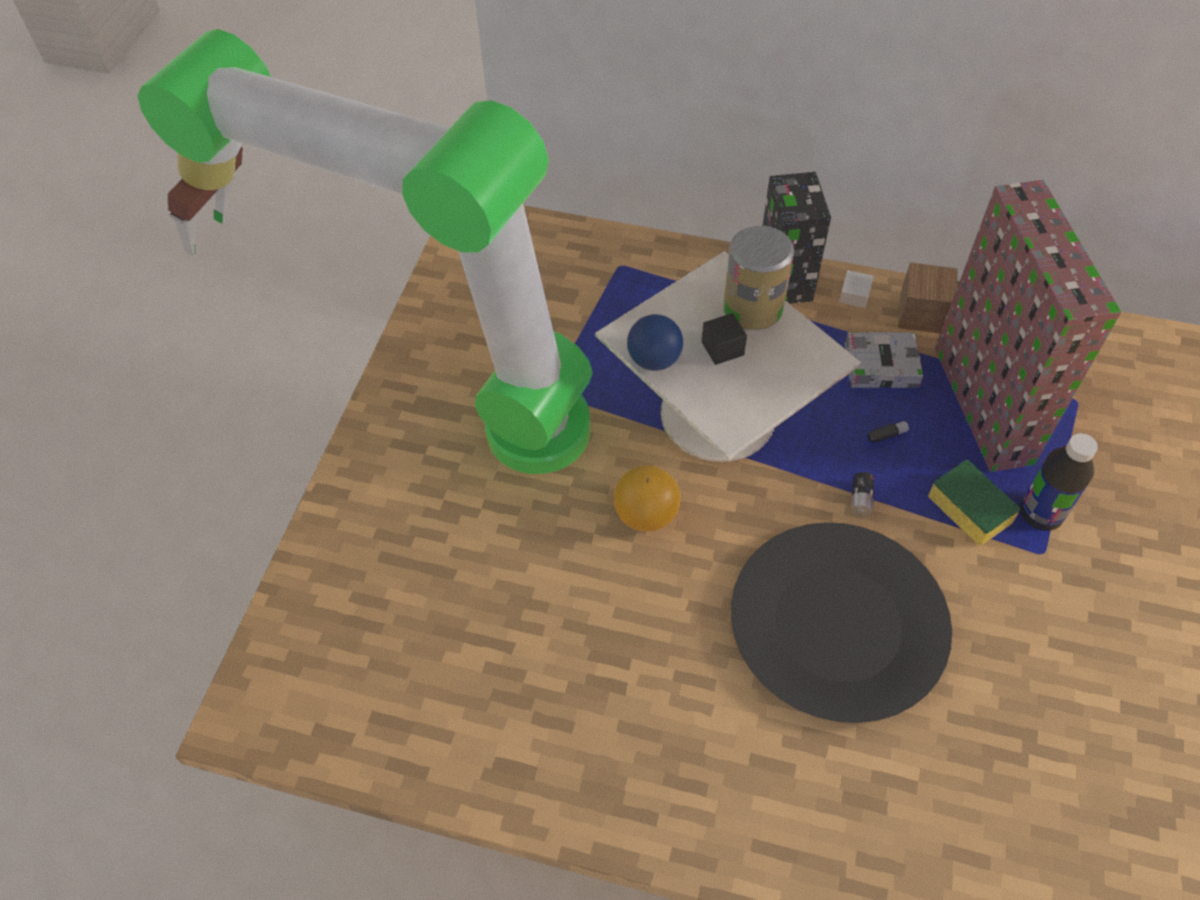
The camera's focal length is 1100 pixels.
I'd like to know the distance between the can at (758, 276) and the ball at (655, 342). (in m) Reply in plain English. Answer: The segment joining the can at (758, 276) and the ball at (655, 342) has a length of 0.14 m.
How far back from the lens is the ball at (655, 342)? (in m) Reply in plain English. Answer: The estimated depth of the ball at (655, 342) from the camera is 1.26 m.
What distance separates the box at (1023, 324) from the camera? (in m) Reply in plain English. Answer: From where the picture was taken, the box at (1023, 324) is about 1.24 m away.
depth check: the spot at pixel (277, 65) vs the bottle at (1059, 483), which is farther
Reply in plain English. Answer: Seen from the camera, of the spot at pixel (277, 65) and the bottle at (1059, 483) the further one is the spot at pixel (277, 65).
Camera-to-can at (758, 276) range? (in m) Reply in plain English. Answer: Measured from the camera, the can at (758, 276) is 1.26 m away.
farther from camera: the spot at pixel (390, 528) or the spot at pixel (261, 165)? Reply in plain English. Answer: Of the spot at pixel (390, 528) and the spot at pixel (261, 165), the more remote from the camera is the spot at pixel (261, 165).
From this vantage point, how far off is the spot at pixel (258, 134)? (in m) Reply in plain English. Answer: Looking through the camera, the spot at pixel (258, 134) is about 1.19 m away.
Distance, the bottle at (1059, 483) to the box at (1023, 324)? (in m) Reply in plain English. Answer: The bottle at (1059, 483) and the box at (1023, 324) are 0.19 m apart.
